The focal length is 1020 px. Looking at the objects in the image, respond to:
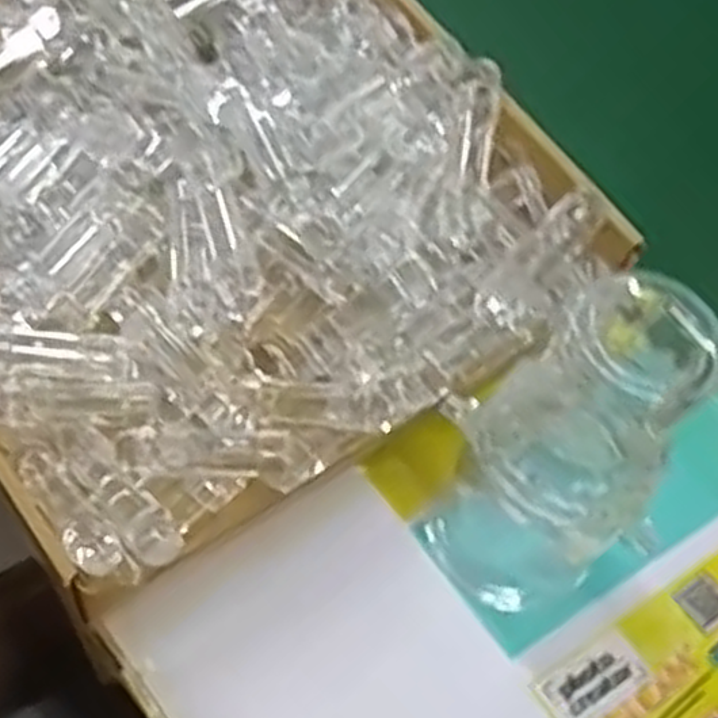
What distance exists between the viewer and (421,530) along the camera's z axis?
49.6 centimetres

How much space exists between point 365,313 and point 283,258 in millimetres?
65

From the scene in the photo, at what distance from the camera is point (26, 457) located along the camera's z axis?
0.463 metres

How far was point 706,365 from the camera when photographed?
348 mm

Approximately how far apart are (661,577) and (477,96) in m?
0.251

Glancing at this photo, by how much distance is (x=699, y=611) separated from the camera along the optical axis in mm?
484

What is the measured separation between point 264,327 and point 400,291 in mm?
69

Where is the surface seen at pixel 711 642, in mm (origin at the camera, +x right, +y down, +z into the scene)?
(161, 132, 477)

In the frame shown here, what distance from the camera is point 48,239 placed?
1.597 feet

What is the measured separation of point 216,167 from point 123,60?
8.1 centimetres

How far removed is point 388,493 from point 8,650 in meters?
0.279

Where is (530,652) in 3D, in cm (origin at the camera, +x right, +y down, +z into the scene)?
(7.8, 13.5, 46.5)

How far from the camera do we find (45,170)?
1.611 feet

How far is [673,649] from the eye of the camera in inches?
18.62

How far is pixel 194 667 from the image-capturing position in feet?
1.453

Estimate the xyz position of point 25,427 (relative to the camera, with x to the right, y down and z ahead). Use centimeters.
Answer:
(-15.4, 3.1, 45.7)

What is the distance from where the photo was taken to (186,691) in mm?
438

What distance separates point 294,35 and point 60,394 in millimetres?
237
